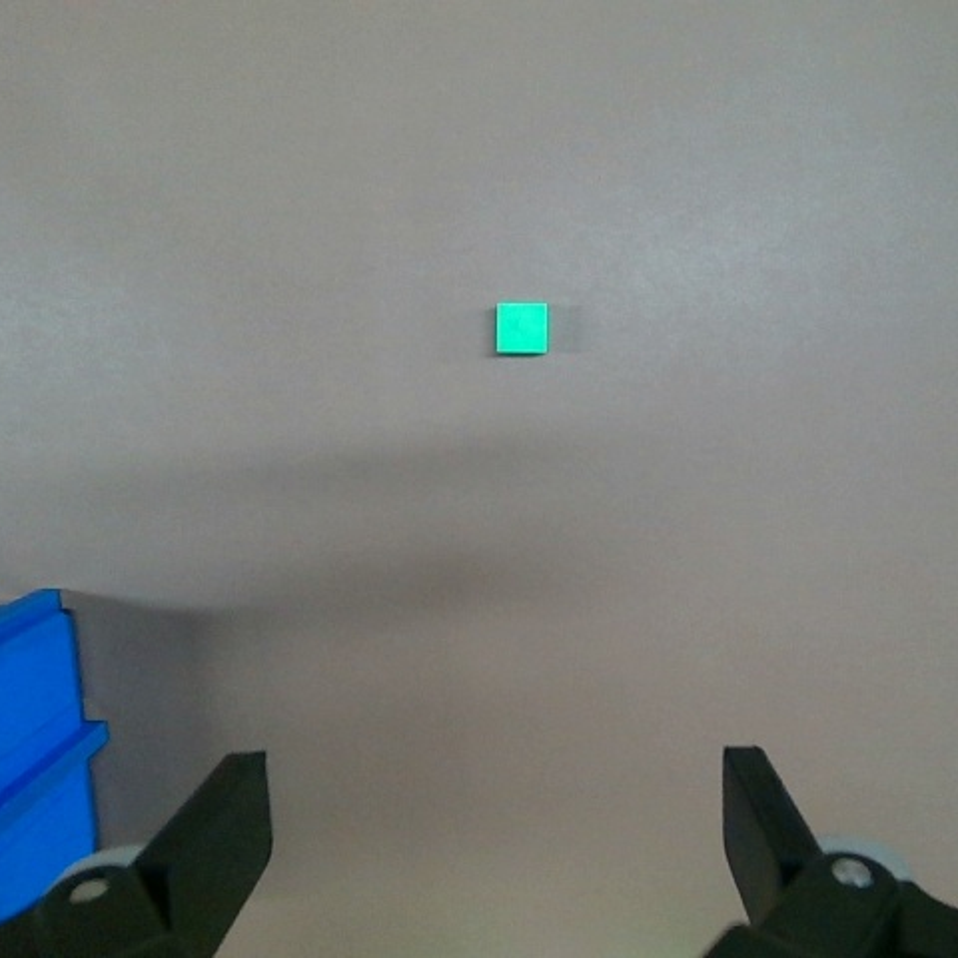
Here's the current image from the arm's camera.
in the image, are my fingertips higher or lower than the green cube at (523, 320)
In the image, the fingertips appear lower than the green cube at (523, 320).
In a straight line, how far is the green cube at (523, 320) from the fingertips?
I'd put it at 42.6cm.
